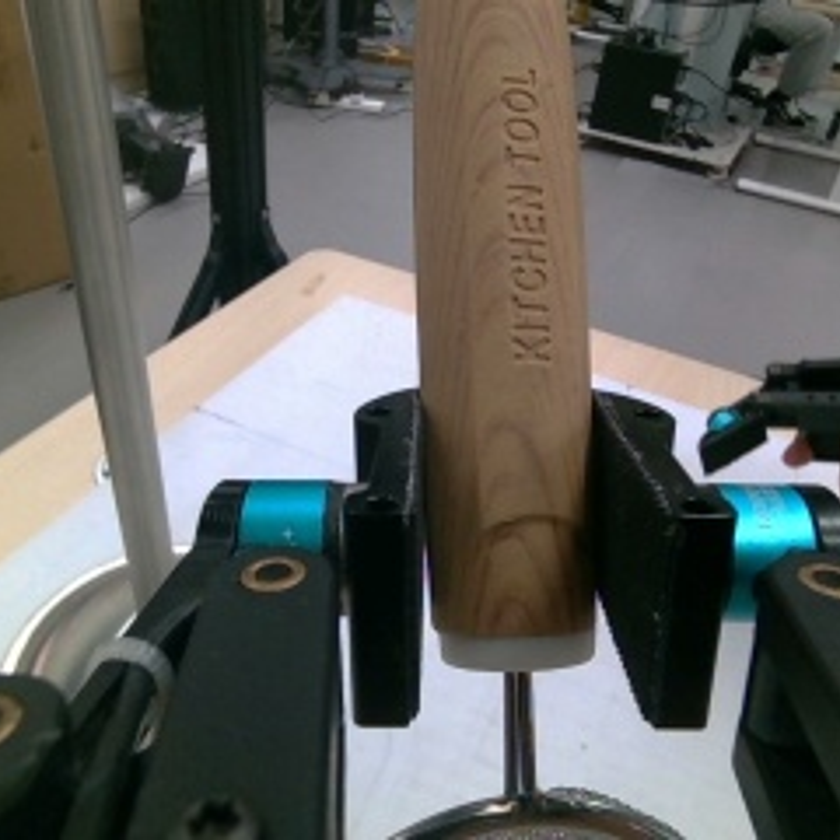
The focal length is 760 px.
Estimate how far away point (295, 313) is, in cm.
66.7
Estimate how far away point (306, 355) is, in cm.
59.1
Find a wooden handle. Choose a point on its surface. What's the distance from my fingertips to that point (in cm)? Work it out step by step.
Where the fingertips would meet: at (503, 463), depth ≈ 11.2 cm
Wooden handle: at (498, 201), depth ≈ 9.5 cm
Ahead = object depth − fingertip depth = 9.5 − 11.2 = -1.7 cm
Right of the fingertips ≈ -0.2 cm
Down from the fingertips ≈ -3.4 cm
Straight-line distance = √(ahead² + right² + down²) = √((-1.7)² + (-0.2)² + (-3.4)²) = 3.8 cm
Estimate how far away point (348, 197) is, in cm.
264.4
